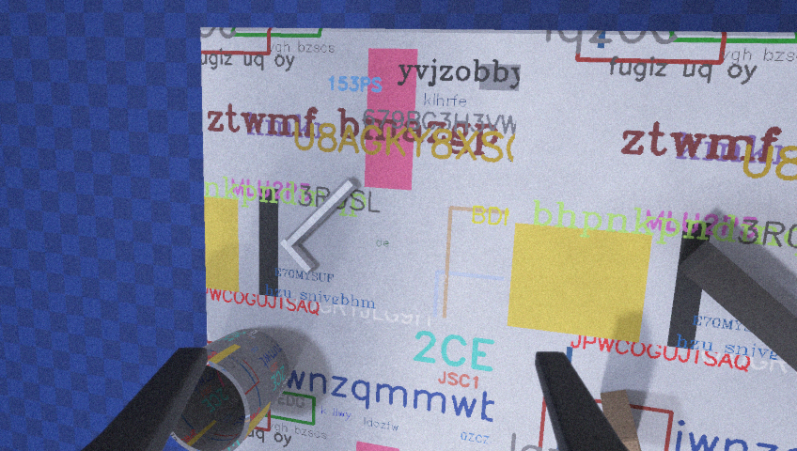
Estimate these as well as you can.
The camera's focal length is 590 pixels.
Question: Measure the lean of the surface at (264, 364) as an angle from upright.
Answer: 4°

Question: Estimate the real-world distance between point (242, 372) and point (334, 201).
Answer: 104 millimeters

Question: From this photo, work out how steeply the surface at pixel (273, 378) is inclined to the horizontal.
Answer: 86°

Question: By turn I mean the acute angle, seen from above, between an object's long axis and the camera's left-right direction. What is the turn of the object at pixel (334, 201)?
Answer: 44°

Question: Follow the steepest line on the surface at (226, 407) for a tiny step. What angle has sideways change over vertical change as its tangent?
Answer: 5°

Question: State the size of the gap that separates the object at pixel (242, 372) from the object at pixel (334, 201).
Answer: 49 millimeters

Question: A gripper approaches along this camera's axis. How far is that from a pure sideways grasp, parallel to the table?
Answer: 72°

